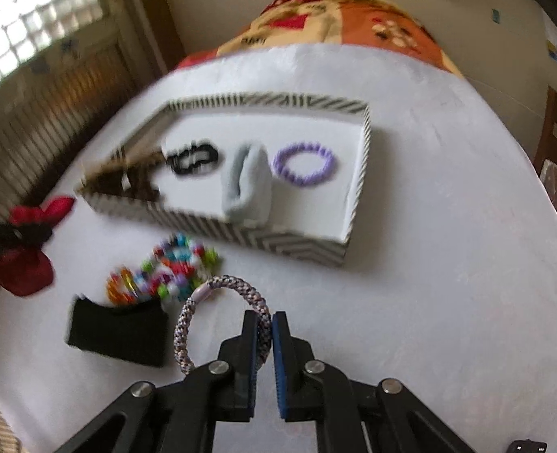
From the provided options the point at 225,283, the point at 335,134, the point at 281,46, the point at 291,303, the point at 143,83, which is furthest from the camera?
the point at 143,83

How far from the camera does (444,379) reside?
0.126 meters

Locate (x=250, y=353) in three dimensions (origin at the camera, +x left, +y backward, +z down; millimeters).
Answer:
(9, -78, 44)

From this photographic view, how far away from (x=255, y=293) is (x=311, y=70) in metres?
0.388

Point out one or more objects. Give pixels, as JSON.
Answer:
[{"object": "black folded band", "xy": [118, 334]}, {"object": "braided lilac bracelet", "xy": [207, 301]}]

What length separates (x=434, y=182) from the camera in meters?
0.237

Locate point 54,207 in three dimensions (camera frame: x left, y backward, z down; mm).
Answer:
(198, -155, -24)

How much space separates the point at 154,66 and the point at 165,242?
2.539ft

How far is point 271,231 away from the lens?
0.577 ft

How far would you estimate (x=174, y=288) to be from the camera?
6.73 inches

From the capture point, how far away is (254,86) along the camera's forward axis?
375mm

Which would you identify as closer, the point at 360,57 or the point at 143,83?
the point at 360,57

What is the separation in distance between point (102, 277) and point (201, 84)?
38.9 centimetres

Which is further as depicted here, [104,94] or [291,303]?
[104,94]

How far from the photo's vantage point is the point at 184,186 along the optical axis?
269mm

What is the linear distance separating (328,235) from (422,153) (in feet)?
0.595

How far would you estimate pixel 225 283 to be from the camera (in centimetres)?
13.2

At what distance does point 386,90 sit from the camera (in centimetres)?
33.3
